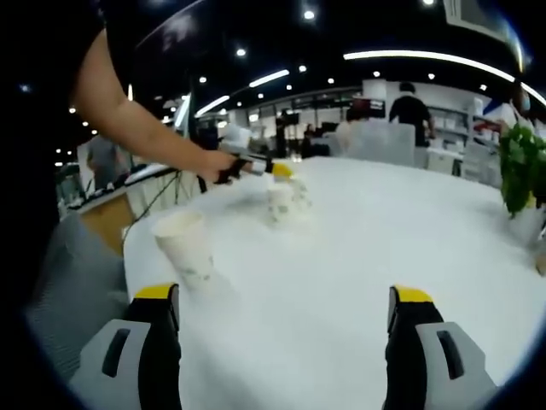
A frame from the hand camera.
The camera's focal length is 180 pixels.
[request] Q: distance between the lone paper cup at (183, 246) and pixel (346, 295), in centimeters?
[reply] 20.5 centimeters
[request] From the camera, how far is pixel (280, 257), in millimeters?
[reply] 285 millimeters
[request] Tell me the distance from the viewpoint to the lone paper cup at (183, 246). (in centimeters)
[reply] 18.4 centimeters
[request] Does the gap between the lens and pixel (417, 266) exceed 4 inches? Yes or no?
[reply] yes
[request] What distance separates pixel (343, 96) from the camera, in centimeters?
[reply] 453.0 centimeters
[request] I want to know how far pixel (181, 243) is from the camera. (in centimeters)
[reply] 18.1 centimeters
